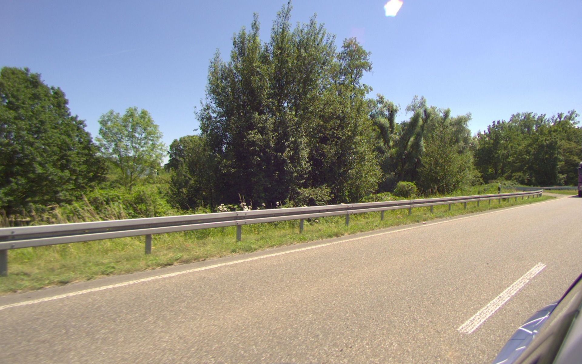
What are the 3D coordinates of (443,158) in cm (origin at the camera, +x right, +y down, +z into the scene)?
(1483, -181, 2845)

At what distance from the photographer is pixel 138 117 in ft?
103

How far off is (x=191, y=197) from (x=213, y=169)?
516cm

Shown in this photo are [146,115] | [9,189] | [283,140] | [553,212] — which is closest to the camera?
[283,140]

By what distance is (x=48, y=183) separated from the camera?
2642 centimetres

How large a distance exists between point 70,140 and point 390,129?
44473 millimetres

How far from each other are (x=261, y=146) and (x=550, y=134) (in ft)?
251

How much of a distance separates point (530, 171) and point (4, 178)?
83768mm

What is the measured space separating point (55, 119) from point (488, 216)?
110 feet

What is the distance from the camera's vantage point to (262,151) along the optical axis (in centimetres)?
1182

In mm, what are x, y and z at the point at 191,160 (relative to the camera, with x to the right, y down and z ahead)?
(-4827, -870, 15183)

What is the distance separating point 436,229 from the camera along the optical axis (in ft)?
29.9

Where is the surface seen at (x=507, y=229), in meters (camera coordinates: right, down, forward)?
(6.84, 1.51, 9.33)

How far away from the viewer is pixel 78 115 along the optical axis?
30.1m

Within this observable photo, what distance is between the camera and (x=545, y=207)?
16.5 m

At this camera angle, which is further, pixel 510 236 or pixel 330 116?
pixel 330 116

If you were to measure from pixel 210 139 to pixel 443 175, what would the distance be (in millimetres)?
23924

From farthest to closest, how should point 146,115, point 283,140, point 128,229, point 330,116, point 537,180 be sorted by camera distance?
point 537,180, point 146,115, point 330,116, point 283,140, point 128,229

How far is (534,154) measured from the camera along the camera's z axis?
6421 centimetres

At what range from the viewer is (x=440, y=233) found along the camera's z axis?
8.45m

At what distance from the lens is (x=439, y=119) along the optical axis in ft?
175

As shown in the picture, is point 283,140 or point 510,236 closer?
point 510,236
